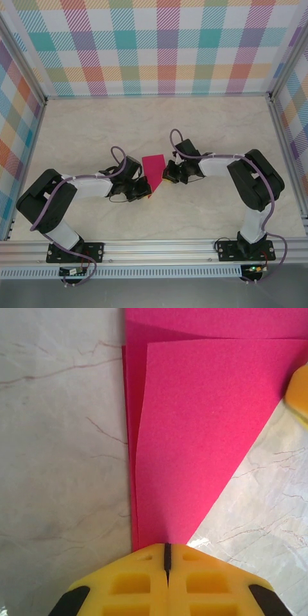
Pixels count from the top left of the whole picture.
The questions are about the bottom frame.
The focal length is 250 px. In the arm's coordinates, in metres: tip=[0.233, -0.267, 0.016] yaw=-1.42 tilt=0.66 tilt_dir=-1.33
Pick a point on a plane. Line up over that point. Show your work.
Plane: pixel (208, 423)
Spot straight below the gripper: (163, 554)
Gap right in the image ≈ 0.017 m
Gap up in the image ≈ 0.048 m
Image right, in the arm's axes = (cos(yaw), sin(yaw)) = (cos(-1.42), sin(-1.42)) = (0.150, -0.989)
Image up, in the arm's axes = (-sin(yaw), cos(yaw)) = (0.989, 0.150)
Move = gap right × image right + gap up × image up = 0.017 × (0.150, -0.989) + 0.048 × (0.989, 0.150) = (0.050, -0.010) m
Target = tip + move = (0.233, -0.267) + (0.050, -0.010) = (0.283, -0.277) m
Length of the move = √(0.050² + (-0.010)²) = 0.051 m
Lined up to begin with (within 0.02 m)? 0.051 ≥ 0.02, so no
